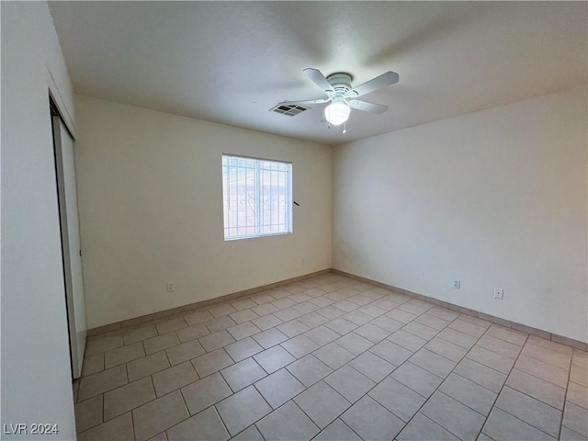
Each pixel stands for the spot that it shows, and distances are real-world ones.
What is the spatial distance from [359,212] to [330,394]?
9.84 feet

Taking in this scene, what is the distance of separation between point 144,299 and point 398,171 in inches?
149

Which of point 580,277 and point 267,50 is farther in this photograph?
point 580,277

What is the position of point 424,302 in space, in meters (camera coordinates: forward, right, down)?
(3.43, 1.84, 1.15)

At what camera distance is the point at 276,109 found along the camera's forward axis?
2.77m

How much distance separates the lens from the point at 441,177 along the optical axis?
3.24 metres

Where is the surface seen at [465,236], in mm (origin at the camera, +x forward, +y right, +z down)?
(3062, 2145, 201)

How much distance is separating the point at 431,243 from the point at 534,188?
121cm

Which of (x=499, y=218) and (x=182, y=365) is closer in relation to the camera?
(x=182, y=365)

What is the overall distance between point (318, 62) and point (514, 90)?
1.96 metres

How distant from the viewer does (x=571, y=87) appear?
228cm

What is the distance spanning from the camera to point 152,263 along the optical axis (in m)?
2.89

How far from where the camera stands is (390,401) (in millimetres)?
1738

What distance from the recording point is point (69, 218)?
198 centimetres

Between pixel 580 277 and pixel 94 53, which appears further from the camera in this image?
pixel 580 277

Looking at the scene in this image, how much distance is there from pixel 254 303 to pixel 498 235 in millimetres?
3121

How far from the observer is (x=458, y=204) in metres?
3.10

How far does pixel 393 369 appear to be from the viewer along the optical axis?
2.06m

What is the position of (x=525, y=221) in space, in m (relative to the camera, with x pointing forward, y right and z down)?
(2.62, 2.49, 0.01)

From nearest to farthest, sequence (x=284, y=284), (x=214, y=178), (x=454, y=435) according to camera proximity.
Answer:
(x=454, y=435) < (x=214, y=178) < (x=284, y=284)

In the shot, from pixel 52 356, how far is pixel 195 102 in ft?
7.81

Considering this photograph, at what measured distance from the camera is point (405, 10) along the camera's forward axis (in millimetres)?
1344

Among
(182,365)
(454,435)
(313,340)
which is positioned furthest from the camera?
(313,340)
